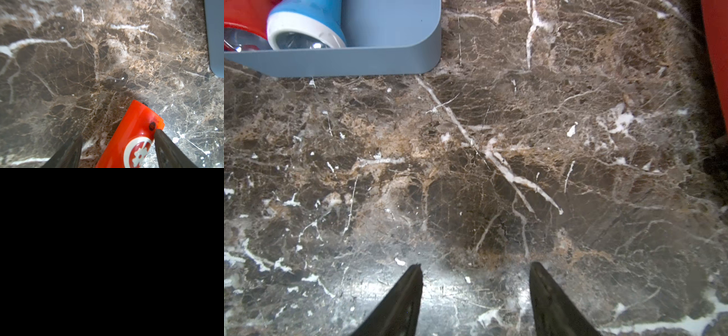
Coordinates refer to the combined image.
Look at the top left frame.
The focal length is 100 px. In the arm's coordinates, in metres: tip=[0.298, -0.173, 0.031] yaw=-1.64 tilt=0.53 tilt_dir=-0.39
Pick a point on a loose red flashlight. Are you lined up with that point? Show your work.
Loose red flashlight: pixel (132, 129)
Going straight down, the gripper lands at: (118, 135)
Error right in the image ~ 0.011 m
Error up in the image ~ 0.008 m
Image right, in the arm's axes = (cos(yaw), sin(yaw)) = (cos(-1.64), sin(-1.64)) = (-0.069, -0.998)
Image up, in the arm's axes = (-sin(yaw), cos(yaw)) = (0.998, -0.069)
Move = error right * image right + error up * image up = 0.011 * (-0.069, -0.998) + 0.008 * (0.998, -0.069) = (0.007, -0.012) m
New position = tip + move = (0.298, -0.173) + (0.007, -0.012) = (0.305, -0.185) m
Length of the move = sqrt(0.007**2 + (-0.012)**2) = 0.014 m
Lined up (within 0.02 m)? 0.014 < 0.02, so yes
